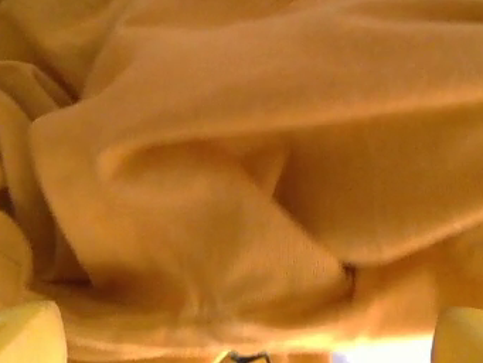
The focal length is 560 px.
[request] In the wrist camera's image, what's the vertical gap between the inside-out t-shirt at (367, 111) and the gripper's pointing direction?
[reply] Up by 1.9cm
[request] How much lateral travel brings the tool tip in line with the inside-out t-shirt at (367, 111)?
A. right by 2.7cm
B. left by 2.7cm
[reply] A.
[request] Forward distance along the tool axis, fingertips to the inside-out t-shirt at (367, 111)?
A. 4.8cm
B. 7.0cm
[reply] A.
